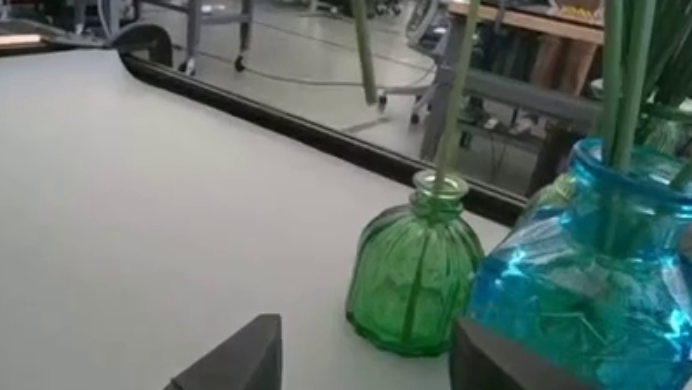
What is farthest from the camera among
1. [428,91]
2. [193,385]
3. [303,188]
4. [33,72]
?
[428,91]

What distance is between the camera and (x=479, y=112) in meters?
3.473

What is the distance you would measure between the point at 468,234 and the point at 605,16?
5.19 inches

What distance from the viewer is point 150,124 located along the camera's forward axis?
0.485m

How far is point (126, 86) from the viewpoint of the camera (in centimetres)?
57.1

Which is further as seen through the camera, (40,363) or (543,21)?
(543,21)

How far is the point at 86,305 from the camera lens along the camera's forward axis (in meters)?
0.257

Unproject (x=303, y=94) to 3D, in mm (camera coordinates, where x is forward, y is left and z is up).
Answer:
(3995, 308, 696)

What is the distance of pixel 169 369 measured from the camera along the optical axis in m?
0.231

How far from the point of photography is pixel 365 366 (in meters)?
0.258

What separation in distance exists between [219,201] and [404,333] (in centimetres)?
17.5

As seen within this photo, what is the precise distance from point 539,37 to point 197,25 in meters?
2.150

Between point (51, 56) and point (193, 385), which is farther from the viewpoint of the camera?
point (51, 56)

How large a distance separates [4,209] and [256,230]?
0.149m

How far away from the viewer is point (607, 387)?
0.169 meters

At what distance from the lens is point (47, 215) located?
0.323m

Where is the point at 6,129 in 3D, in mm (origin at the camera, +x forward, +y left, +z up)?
(419, 261, 50)

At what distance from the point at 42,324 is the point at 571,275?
218 mm

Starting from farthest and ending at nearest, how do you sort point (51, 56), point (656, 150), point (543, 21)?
1. point (543, 21)
2. point (51, 56)
3. point (656, 150)

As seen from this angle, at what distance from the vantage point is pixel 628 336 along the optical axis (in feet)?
0.538

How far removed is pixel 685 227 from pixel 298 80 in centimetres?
404.6

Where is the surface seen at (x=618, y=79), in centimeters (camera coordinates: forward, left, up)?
(16.6, -7.7, 3.3)
